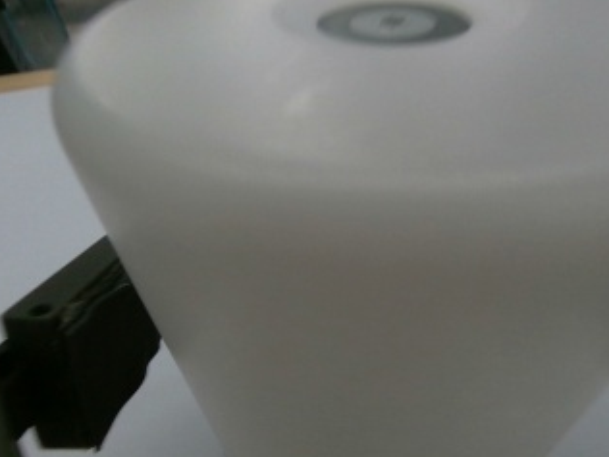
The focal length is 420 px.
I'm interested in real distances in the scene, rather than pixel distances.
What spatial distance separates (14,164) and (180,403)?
21.0 centimetres

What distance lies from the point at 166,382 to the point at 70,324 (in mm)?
96

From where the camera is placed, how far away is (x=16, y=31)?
4.169 ft

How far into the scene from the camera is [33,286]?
0.631 ft

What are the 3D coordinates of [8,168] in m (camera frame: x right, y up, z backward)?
(-0.182, 0.037, -0.265)

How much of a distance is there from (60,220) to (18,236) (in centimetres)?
2.0

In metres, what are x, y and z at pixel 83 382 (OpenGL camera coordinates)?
(-0.036, -0.025, -0.069)

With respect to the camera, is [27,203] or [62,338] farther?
[27,203]

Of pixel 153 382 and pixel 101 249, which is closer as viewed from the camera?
pixel 101 249

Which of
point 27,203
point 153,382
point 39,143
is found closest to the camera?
point 153,382

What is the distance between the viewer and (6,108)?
0.330m

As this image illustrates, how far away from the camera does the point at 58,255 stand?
0.205 m

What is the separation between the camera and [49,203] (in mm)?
237

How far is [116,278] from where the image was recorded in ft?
0.245

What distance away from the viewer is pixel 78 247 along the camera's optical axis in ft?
0.681

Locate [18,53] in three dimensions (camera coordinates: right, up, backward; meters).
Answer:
(-0.822, 0.505, -1.240)

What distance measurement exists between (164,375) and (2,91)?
36.6 cm

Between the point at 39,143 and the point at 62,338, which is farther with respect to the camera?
the point at 39,143

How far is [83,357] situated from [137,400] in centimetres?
9.2

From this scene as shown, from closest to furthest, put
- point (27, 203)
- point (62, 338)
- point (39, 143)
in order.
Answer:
point (62, 338), point (27, 203), point (39, 143)

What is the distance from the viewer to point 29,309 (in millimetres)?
67

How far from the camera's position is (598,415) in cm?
13.1
